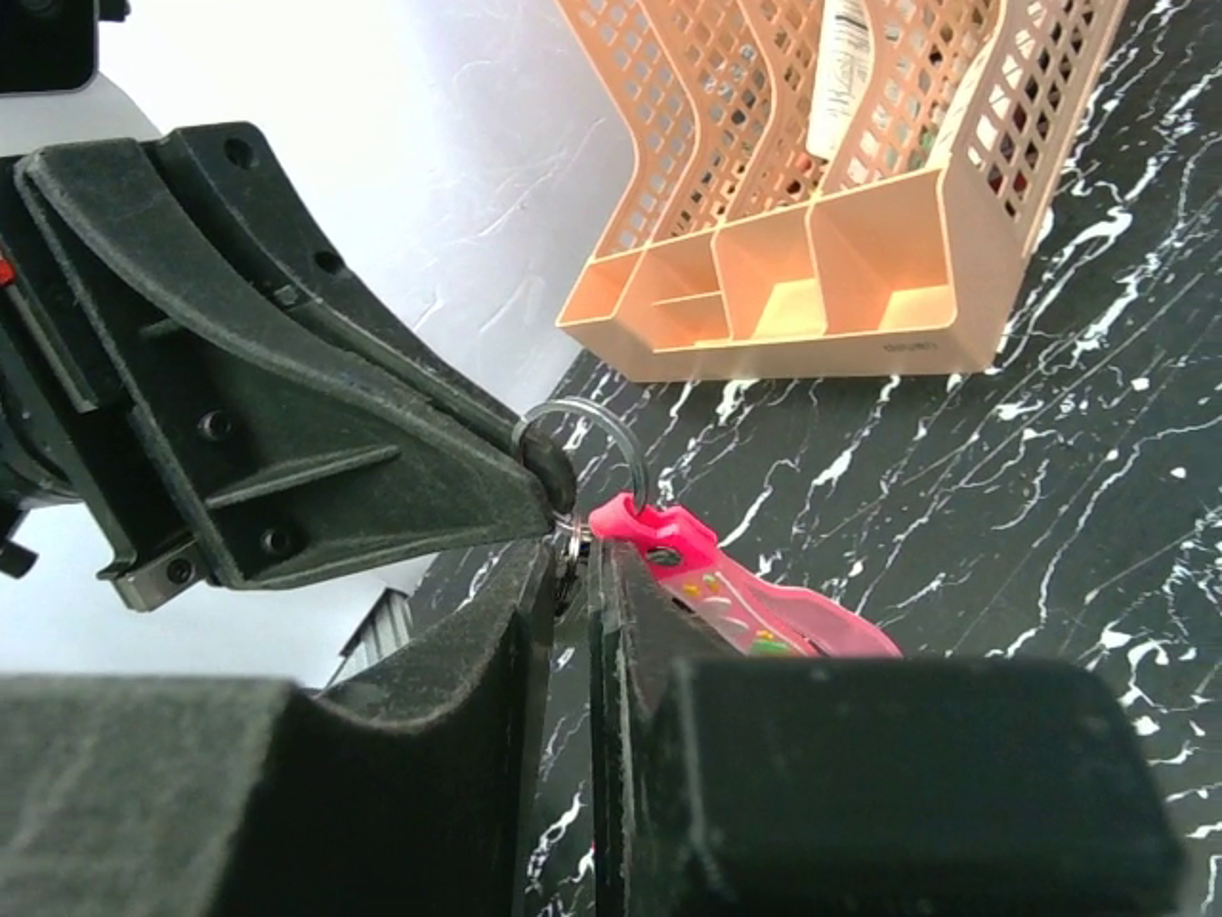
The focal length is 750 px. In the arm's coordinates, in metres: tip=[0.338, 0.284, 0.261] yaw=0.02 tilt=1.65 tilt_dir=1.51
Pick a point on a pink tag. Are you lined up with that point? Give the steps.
Pink tag: at (766, 619)
Where the gripper would land if lowered straight down: (1059, 845)
Error right in the image ≈ 0.015 m (as if seen from straight overhead; perspective puts the point's pixel left of the landing spot)
Error up in the image ≈ -0.003 m
Image right, in the arm's axes = (cos(yaw), sin(yaw)) = (cos(0.02), sin(0.02)) = (1.000, 0.020)
Image up, in the arm's axes = (-sin(yaw), cos(yaw)) = (-0.020, 1.000)
Move = error right × image right + error up × image up = 0.015 × (1.000, 0.020) + (-0.003) × (-0.020, 1.000) = (0.015, -0.003) m
Target = tip + move = (0.338, 0.284) + (0.015, -0.003) = (0.353, 0.281) m
Length of the move = √(0.015² + (-0.003)²) = 0.015 m
Lined up (within 0.02 m)? 0.015 < 0.02, so yes
